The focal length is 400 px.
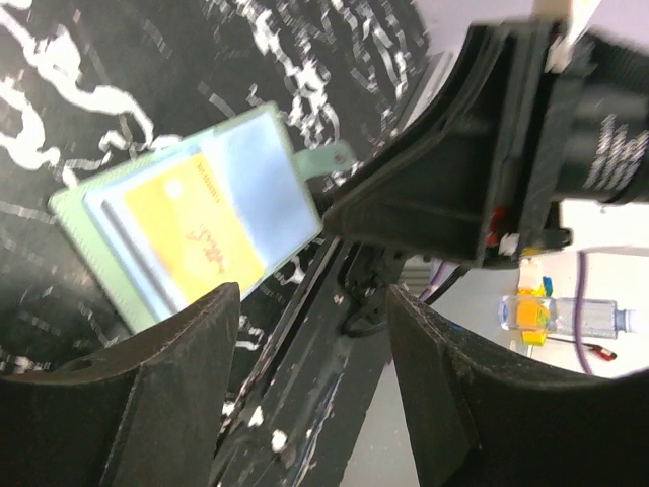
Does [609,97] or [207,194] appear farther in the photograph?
[207,194]

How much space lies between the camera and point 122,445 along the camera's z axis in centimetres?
6.1

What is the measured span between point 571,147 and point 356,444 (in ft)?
0.952

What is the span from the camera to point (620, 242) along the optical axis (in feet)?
1.001

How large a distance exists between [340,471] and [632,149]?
0.301m

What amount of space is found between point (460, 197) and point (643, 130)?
0.237 ft

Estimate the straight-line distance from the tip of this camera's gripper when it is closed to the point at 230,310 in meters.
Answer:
0.032

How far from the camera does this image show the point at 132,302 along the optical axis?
205 mm

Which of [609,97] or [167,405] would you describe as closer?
[167,405]

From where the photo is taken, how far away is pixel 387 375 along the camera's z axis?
0.388 meters

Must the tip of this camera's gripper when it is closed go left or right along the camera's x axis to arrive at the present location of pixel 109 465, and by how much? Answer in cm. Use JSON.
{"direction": "left", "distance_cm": 3.1}

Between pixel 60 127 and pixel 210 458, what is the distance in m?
0.169

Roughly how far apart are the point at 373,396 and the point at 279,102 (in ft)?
0.883

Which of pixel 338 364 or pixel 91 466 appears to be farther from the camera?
pixel 338 364

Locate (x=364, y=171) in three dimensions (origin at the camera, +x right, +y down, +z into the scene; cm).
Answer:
(2.8, -4.4, 23.2)

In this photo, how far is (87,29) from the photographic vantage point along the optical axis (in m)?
0.200

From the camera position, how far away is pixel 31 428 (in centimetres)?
4.6

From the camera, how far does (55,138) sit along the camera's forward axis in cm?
18.7

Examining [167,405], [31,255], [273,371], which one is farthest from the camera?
[273,371]

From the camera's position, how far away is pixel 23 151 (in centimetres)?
17.7

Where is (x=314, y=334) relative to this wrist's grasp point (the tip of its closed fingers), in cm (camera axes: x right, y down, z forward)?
(0.0, 5.2, 17.1)

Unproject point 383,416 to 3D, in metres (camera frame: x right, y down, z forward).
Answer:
(0.064, 0.162, 0.379)

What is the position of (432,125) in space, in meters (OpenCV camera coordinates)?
(0.052, -0.055, 0.180)

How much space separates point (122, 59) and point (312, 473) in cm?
30.6

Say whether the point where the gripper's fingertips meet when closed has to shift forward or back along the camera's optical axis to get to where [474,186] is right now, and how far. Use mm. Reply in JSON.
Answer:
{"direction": "forward", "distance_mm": 24}

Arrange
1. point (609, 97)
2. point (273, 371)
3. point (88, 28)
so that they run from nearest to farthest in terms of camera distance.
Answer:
1. point (609, 97)
2. point (88, 28)
3. point (273, 371)

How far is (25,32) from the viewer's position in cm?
18.0
